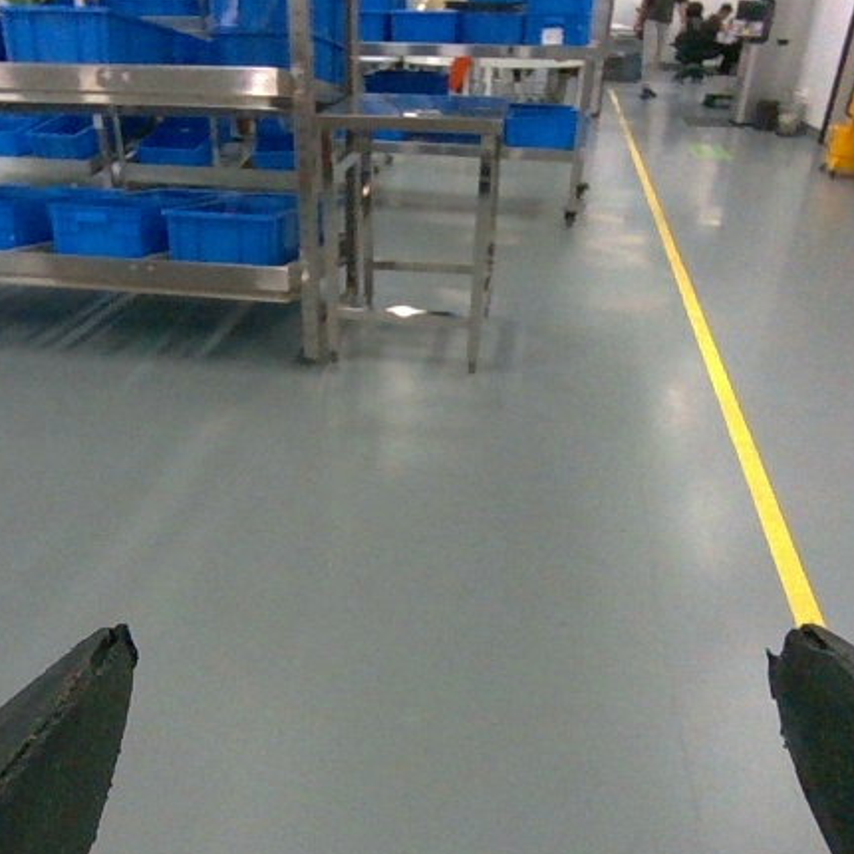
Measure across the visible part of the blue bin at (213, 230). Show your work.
True size ≈ 38.5 cm
Edge pixels: (169, 230), (296, 230)
Apparent size = 296 - 169 = 127 px
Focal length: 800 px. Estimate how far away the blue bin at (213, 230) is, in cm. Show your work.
Depth = focal length * true size / apparent size = 800 * 38.5 / 127 = 242.5 cm
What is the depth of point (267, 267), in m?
2.369
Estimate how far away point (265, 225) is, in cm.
232.8
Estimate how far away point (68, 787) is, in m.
0.082
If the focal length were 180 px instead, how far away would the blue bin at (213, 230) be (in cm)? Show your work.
Depth = focal length * true size / apparent size = 180 * 38.5 / 127 = 54.6 cm
